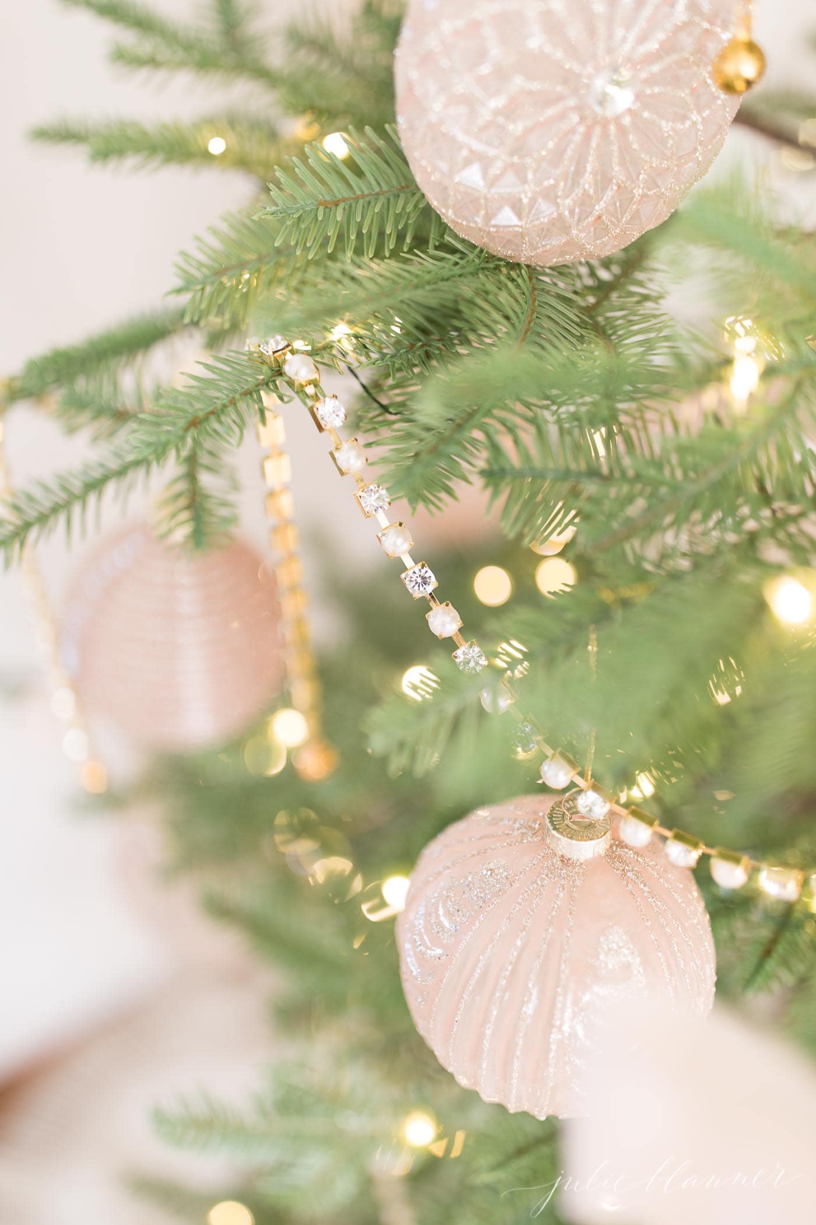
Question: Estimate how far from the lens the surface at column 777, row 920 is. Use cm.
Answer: 36.3

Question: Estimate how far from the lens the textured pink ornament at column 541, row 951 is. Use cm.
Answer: 29.0

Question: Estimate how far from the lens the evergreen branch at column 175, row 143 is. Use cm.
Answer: 37.6

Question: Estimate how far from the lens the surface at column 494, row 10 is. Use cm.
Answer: 24.0

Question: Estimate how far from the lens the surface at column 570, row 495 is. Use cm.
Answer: 29.0

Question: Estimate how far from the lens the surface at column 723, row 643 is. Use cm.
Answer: 25.3

